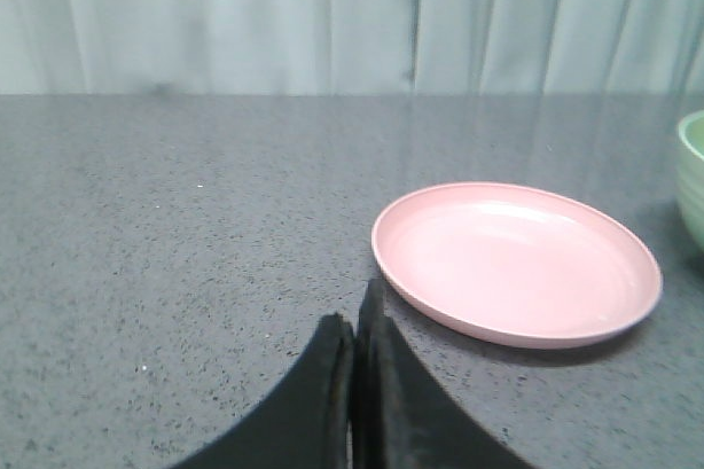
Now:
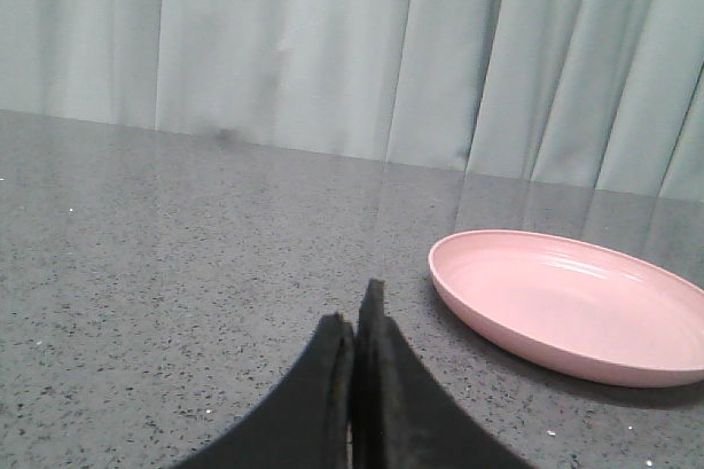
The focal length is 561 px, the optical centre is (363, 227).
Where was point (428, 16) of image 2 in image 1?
out of view
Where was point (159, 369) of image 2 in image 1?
[132, 407]
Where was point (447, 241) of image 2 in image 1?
[392, 208]
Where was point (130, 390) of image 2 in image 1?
[107, 436]
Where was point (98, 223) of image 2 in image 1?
[47, 236]
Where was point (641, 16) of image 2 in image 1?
out of view
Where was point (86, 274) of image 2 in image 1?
[46, 305]
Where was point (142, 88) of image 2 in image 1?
[63, 51]
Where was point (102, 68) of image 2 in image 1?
[16, 35]
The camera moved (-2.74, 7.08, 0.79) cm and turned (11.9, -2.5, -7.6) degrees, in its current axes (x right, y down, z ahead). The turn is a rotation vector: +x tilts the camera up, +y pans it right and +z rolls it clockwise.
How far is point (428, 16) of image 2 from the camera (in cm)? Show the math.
Match in image 1: out of view, so can't triangulate
Estimated depth ≈ 73.2 cm
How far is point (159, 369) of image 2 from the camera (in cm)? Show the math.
Match in image 1: (132, 407)
Lens distortion: small
Corrected for the turn = (132, 407) rotated by (-11.9, 2.5, 7.6) degrees = (110, 507)
Disparity in y = 507 - 369 = 138 px
Pixels from centre = 507 - 227 = 280 px
Depth = (focal length · move down - pixels from centre · move ahead) / disparity = (561 · 7.08 - 280 · 0.79) / 138 = (3971.88 - 221.2) / 138 = 3750.68 / 138 = 27.2 cm
